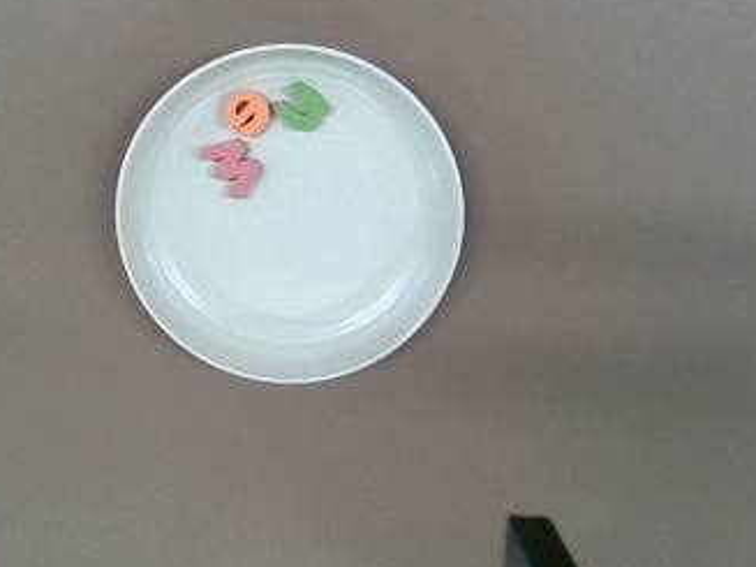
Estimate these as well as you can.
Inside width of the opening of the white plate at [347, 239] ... 0.19 m
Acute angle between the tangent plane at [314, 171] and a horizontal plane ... 2 deg
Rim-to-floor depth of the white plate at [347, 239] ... 0.02 m
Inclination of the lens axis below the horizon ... 72 deg
